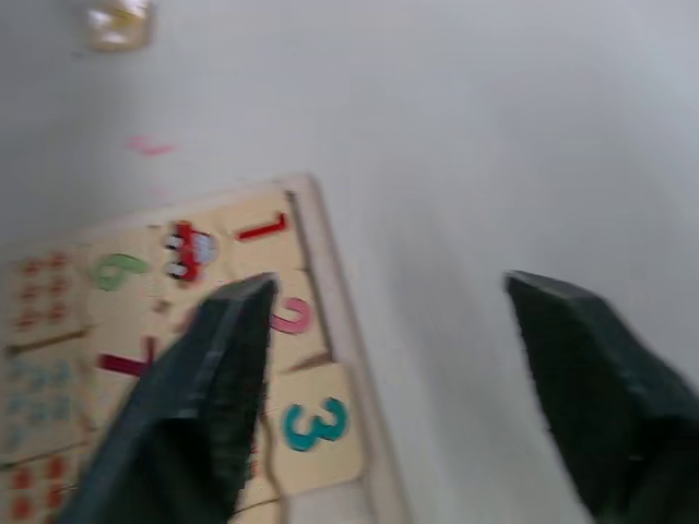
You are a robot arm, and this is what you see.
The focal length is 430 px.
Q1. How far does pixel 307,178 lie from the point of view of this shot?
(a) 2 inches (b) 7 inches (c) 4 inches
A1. (b)

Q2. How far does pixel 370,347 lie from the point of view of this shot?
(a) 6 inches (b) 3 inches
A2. (a)

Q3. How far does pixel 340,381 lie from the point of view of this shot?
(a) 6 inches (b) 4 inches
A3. (a)

